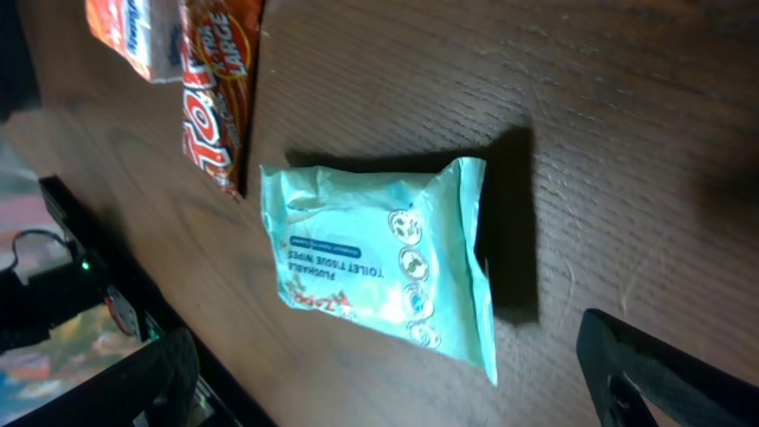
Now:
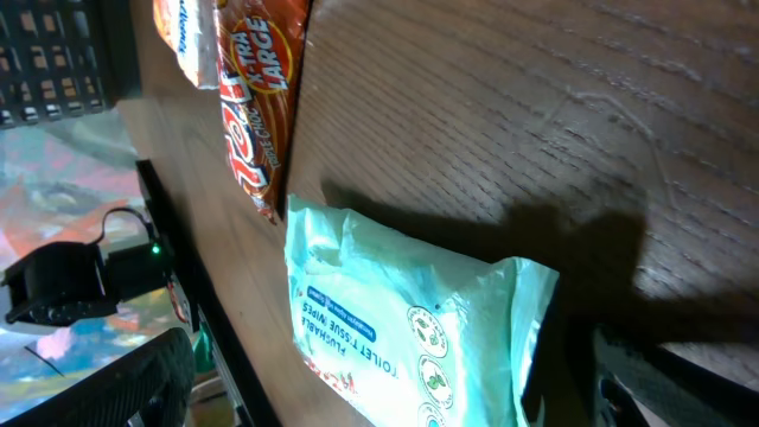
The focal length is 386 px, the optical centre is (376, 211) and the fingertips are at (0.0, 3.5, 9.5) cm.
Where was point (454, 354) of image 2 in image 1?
[426, 236]
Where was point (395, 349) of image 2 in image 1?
[378, 254]
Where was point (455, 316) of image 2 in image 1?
[425, 207]
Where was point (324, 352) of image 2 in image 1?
[314, 284]
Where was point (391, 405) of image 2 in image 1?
[380, 299]
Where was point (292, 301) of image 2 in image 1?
[276, 254]
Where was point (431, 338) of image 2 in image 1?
[408, 231]
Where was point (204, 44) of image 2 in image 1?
[155, 40]
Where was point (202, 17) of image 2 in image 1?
[152, 14]
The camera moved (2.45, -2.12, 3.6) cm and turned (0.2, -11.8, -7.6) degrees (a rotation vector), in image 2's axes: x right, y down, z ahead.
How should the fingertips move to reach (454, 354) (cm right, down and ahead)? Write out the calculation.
Same point in image 1: (426, 236)
Lens distortion: small
Without the rotation = (426, 236) rotated by (-0.2, 11.8, 7.6) degrees = (506, 251)
Shift in y = 251 − 354 = -103 px
Pixels from centre = 251 − 211 = 40 px
Depth = (focal length × move down − pixels from centre × move ahead) ÷ shift = (386 × (-2.12) − 40 × 3.6) ÷ (-103) = (-818.32 − 144) ÷ (-103) = -962.32 ÷ (-103) = 9.3 cm
Right of the camera = (x − centre x) × depth ÷ focal length = (454 − 376) × 9.3 ÷ 386 = 1.9 cm
Down from the camera = (y − centre y) × depth ÷ focal length = (354 − 211) × 9.3 ÷ 386 = 3.4 cm
From the fingertips = (right, down, depth) − fingertips = (1.9, 3.4, 9.3) − (0.0, 3.5, 9.5) = (1.9, -0.1, -0.2) cm
Between the fingers? yes
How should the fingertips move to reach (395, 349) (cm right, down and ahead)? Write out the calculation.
Same point in image 1: (378, 254)
Lens distortion: small
Without the rotation = (378, 254) rotated by (-0.2, 11.8, 7.6) degrees = (453, 262)
Shift in y = 262 − 349 = -87 px
Pixels from centre = 262 − 211 = 51 px
Depth = (focal length × move down − pixels from centre × move ahead) ÷ shift = (386 × (-2.12) − 51 × 3.6) ÷ (-87) = (-818.32 − 183.6) ÷ (-87) = -1001.92 ÷ (-87) = 11.5 cm
Right of the camera = (x − centre x) × depth ÷ focal length = (395 − 376) × 11.5 ÷ 386 = 0.6 cm
Down from the camera = (y − centre y) × depth ÷ focal length = (349 − 211) × 11.5 ÷ 386 = 4.1 cm
From the fingertips = (right, down, depth) − fingertips = (0.6, 4.1, 11.5) − (0.0, 3.5, 9.5) = (0.6, 0.6, 2.0) cm
Between the fingers? no
